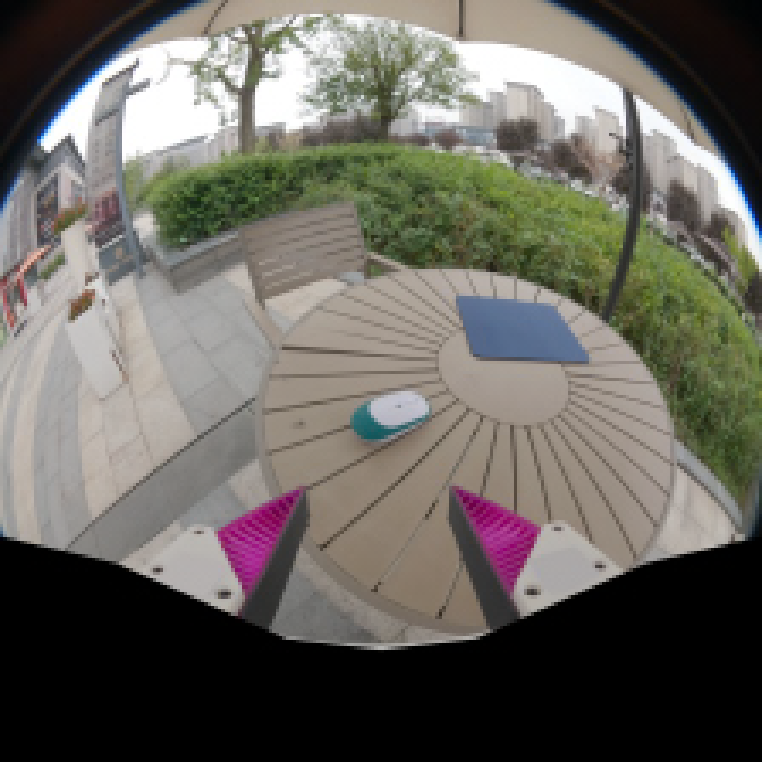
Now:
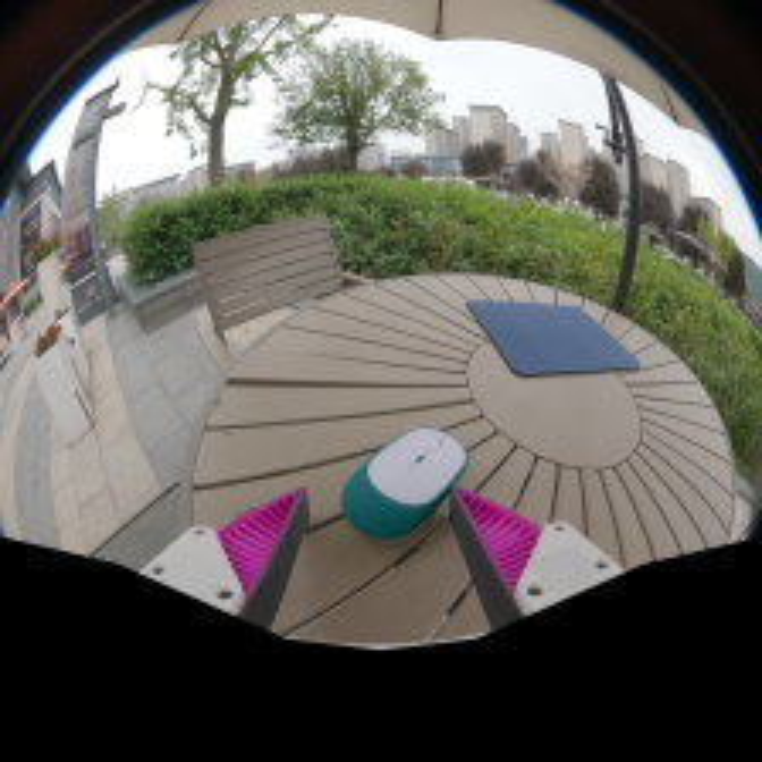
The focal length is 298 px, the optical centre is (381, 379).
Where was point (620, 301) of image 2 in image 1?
[613, 299]
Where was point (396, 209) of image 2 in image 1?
[424, 185]
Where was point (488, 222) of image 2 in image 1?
[510, 206]
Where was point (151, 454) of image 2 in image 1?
[185, 403]
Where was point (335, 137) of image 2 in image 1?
[367, 107]
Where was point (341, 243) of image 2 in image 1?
[370, 215]
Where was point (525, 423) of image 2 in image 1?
[468, 388]
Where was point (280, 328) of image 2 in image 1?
[317, 310]
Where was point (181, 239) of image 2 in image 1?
[215, 205]
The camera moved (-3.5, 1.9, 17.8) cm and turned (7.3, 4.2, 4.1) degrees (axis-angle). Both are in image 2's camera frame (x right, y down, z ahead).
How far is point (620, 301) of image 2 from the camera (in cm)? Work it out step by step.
In image 1: (613, 299)
Lens distortion: too large to triangulate
Depth ≈ 71.8 cm
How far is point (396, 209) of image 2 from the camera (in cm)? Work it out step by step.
In image 1: (424, 185)
Lens distortion: too large to triangulate
Depth ≈ 233.3 cm
